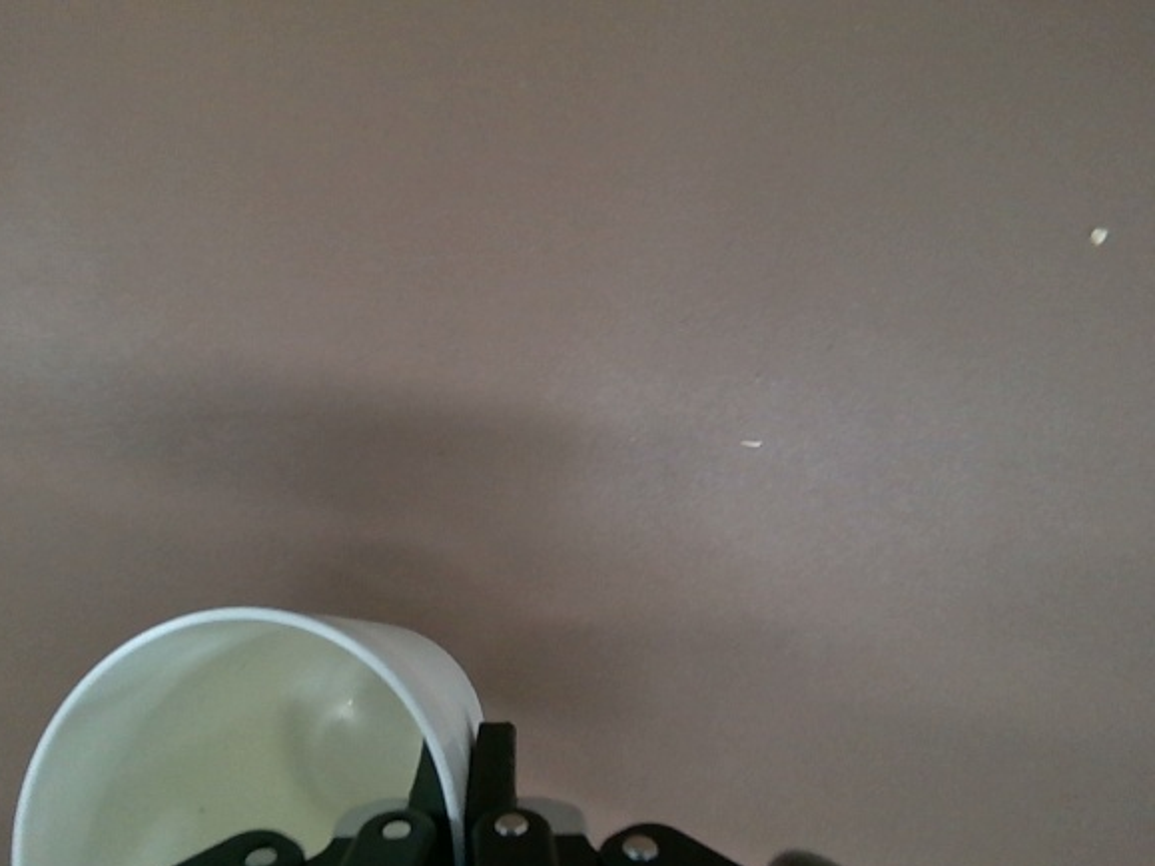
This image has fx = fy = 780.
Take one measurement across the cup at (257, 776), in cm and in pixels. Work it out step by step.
Real size: about 7.4 cm
Endpoints: (28, 772), (464, 780)
Size in the image = sqrt((464 - 28)^2 + (780 - 772)^2) = 436 px
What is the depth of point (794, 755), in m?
0.26
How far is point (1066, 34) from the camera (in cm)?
24.3
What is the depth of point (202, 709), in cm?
16.7
